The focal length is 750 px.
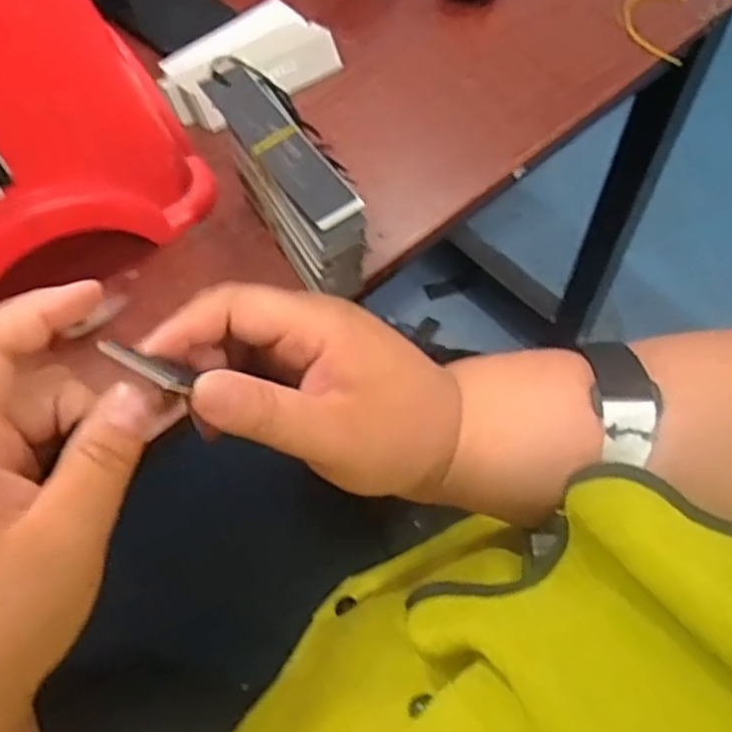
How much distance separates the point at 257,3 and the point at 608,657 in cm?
62.2

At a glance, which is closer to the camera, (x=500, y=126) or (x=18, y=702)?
(x=18, y=702)

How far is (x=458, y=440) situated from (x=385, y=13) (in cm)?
49.9

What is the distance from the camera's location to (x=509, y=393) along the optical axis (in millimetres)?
307

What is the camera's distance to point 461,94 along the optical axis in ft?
1.93

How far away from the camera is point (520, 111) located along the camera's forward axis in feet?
1.96

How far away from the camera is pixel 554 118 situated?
0.58m

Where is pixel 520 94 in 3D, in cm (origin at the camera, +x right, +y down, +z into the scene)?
(13.1, -22.8, 60.9)

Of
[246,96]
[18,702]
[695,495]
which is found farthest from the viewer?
[246,96]

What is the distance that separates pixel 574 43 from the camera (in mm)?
625

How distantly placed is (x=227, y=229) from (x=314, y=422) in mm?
318

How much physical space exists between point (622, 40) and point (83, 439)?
1.890ft

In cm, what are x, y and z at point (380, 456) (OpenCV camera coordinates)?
(0.6, 3.2, 27.7)

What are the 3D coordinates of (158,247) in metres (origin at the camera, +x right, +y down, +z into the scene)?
(-0.148, -0.087, 0.545)

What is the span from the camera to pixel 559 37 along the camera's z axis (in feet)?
2.08

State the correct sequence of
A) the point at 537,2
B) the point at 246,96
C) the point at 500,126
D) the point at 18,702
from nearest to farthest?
the point at 18,702 → the point at 246,96 → the point at 500,126 → the point at 537,2

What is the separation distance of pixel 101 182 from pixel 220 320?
0.926 feet

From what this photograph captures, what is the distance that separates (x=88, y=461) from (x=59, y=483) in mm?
11

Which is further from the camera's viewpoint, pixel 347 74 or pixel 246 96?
pixel 347 74

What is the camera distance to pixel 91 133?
491 mm

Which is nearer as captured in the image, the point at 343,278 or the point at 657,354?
the point at 657,354

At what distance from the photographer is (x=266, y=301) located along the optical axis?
0.28 meters

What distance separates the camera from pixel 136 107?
0.50 m
